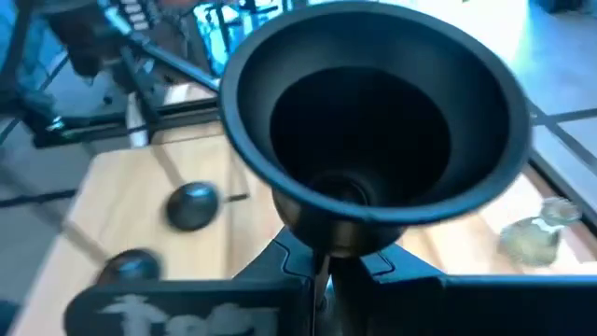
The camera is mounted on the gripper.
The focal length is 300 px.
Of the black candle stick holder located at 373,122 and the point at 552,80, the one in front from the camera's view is the black candle stick holder located at 373,122.
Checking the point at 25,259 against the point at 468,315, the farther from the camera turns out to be the point at 25,259.
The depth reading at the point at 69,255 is thirteen inches.
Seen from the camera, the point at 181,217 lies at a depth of thirteen inches.
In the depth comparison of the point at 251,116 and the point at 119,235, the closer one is the point at 251,116.
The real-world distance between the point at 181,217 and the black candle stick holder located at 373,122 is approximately twelve inches.
